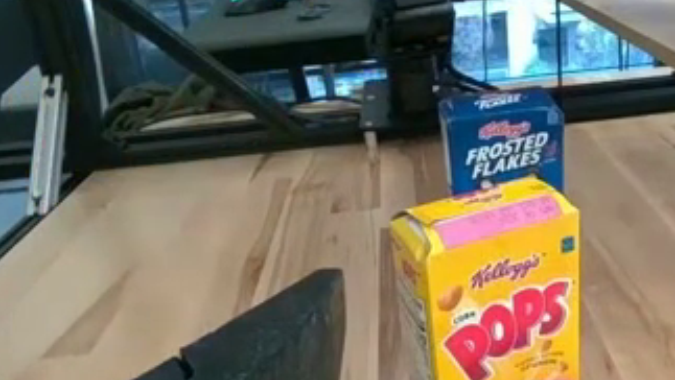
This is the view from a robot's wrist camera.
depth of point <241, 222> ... 24.3 inches
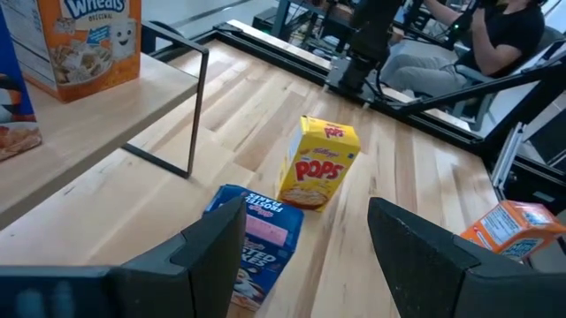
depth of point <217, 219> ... 3.3 inches
